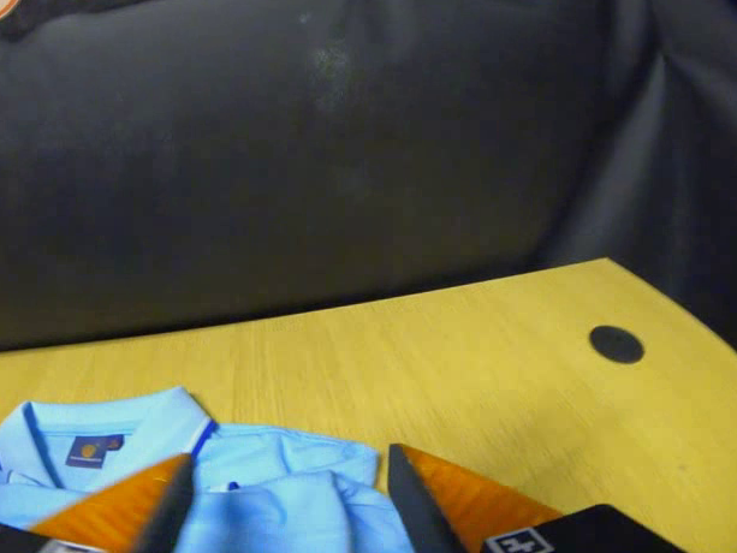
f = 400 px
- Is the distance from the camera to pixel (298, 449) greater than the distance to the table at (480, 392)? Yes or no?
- No
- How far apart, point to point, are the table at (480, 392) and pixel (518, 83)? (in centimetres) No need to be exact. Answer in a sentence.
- The vector from the table at (480, 392) to pixel (518, 83) has a length of 30 centimetres.
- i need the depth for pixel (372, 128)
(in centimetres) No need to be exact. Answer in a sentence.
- In this image, the depth of pixel (372, 128) is roughly 27 centimetres.
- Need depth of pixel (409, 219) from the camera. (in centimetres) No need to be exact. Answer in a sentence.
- The range from the camera to pixel (409, 219) is 32 centimetres.
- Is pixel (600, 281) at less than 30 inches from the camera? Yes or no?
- Yes
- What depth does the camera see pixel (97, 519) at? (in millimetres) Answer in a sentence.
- The estimated depth of pixel (97, 519) from the camera is 65 millimetres.
